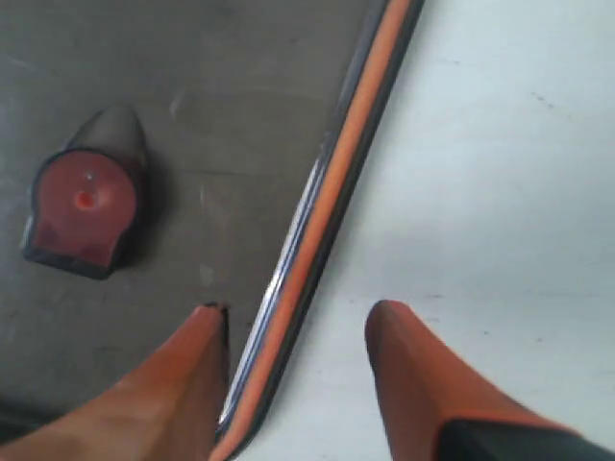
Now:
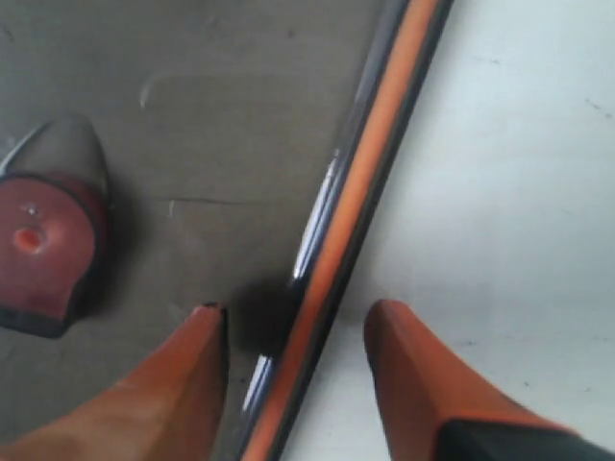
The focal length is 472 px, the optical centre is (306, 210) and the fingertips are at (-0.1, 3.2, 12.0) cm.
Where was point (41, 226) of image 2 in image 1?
[96, 189]
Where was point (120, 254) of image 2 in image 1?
[156, 215]
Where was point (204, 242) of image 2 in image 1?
[222, 207]
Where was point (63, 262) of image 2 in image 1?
[112, 218]
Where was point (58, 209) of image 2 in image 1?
[109, 177]
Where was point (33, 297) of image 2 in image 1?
[85, 246]
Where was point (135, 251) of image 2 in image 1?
[167, 212]
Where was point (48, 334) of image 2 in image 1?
[96, 277]
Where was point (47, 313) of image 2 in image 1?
[96, 262]
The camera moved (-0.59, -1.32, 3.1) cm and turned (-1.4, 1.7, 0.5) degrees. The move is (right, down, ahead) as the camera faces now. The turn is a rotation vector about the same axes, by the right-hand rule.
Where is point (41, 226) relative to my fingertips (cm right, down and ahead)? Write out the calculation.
In image 1: (96, 189)
Lens distortion: small
With the camera's turn undone = (96, 189) rotated by (1.4, -1.7, -0.5) degrees = (78, 179)
Shift in y = 179 - 226 = -47 px
Pixels from centre = 179 - 210 = -31 px
Depth = (focal length * move down - pixels from centre * move ahead) / shift = (472 * (-1.32) - (-31) * 3.1) / (-47) = (-623.04 - (-96.1)) / (-47) = -526.94 / (-47) = 11.2 cm
Right of the camera = (x - centre x) * depth / focal length = (41 - 306) * 11.2 / 472 = -6.3 cm
Down from the camera = (y - centre y) * depth / focal length = (226 - 210) * 11.2 / 472 = 0.4 cm
From the fingertips = (right, down, depth) - fingertips = (-6.3, 0.4, 11.2) - (-0.1, 3.2, 12.0) = (-6.2, -2.8, -0.8) cm
Between the fingers? no
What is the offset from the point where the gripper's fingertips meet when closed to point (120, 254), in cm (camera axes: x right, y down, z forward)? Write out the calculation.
In image 1: (156, 215)
Lens distortion: small
With the camera's turn undone = (156, 215) rotated by (1.4, -1.7, -0.5) degrees = (140, 205)
Shift in y = 205 - 254 = -49 px
Pixels from centre = 205 - 210 = -5 px
Depth = (focal length * move down - pixels from centre * move ahead) / shift = (472 * (-1.32) - (-5) * 3.1) / (-49) = (-623.04 - (-15.5)) / (-49) = -607.54 / (-49) = 12.4 cm
Right of the camera = (x - centre x) * depth / focal length = (120 - 306) * 12.4 / 472 = -4.9 cm
Down from the camera = (y - centre y) * depth / focal length = (254 - 210) * 12.4 / 472 = 1.2 cm
From the fingertips = (right, down, depth) - fingertips = (-4.9, 1.2, 12.4) - (-0.1, 3.2, 12.0) = (-4.8, -2.0, 0.4) cm
Between the fingers? maybe
